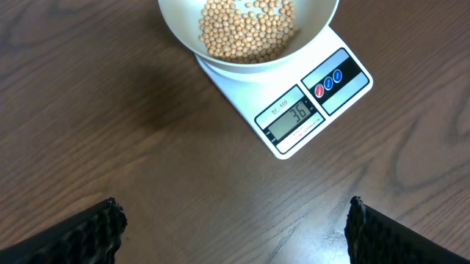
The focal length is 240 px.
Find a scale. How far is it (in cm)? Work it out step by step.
Pixel: (289, 99)
Edges: (238, 110), (333, 31)
Span in pixels = sqrt((333 - 238)^2 + (110 - 31)^2) = 124 px
Real span ≈ 15.3 cm
Distance = focal length * real span / span in pixels = 240 * 15.3 / 124 = 29.6 cm
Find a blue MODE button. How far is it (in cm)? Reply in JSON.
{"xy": [336, 73], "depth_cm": 28.9}
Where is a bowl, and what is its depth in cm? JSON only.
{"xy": [181, 11], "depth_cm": 25.5}
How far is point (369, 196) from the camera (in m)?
0.28
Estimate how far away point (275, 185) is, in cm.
29.1
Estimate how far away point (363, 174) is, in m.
0.29
